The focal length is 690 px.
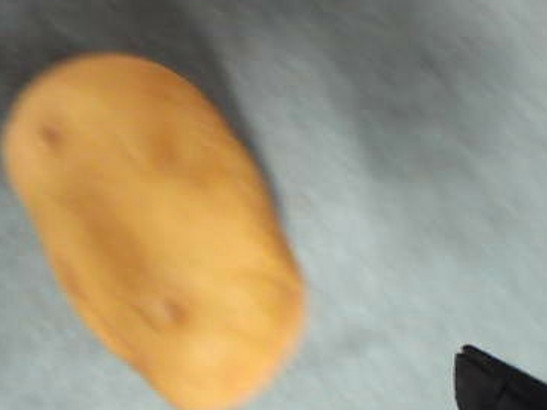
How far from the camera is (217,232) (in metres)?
0.15

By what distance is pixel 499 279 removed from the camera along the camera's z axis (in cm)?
21.4

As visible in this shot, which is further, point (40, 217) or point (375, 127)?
point (375, 127)

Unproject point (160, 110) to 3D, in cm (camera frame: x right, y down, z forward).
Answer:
(-2.6, -2.2, 15.7)

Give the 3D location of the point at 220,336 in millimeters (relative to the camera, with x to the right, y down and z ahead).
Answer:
(-12, 29, 153)

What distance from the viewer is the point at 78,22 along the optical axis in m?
0.20

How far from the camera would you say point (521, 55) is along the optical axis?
21.0cm

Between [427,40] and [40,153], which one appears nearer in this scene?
[40,153]

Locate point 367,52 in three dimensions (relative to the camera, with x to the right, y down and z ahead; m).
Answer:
(0.027, -0.044, 0.206)

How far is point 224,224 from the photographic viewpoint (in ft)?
0.50

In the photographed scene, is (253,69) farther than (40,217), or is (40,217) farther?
(253,69)

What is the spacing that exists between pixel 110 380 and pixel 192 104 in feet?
0.30

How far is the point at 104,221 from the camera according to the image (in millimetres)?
153

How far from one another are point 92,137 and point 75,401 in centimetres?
9.1

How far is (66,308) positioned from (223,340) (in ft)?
0.23

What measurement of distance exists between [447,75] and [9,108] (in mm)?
127

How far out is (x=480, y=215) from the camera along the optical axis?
0.697 ft

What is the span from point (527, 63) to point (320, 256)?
8.2 cm

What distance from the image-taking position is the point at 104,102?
158 mm

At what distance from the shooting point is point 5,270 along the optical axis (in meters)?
0.20
